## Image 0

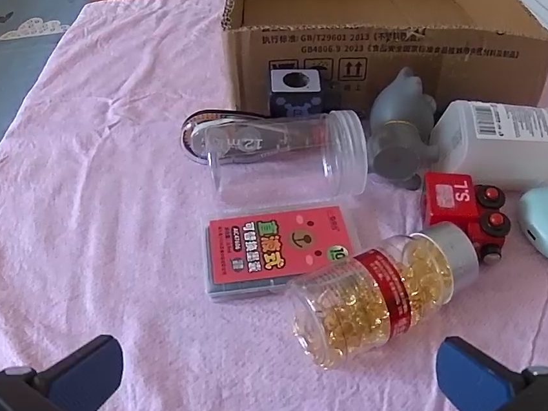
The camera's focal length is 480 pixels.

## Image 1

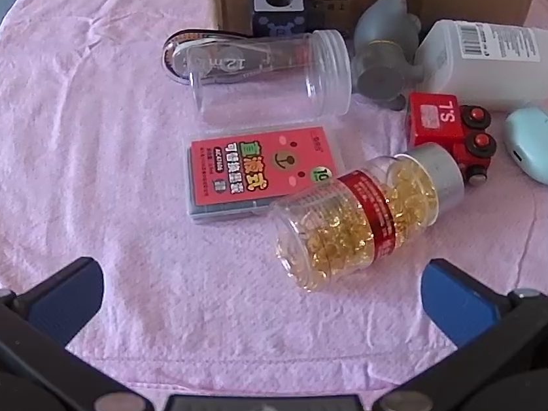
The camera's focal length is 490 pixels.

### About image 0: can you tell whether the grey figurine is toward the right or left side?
right

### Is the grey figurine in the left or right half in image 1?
right

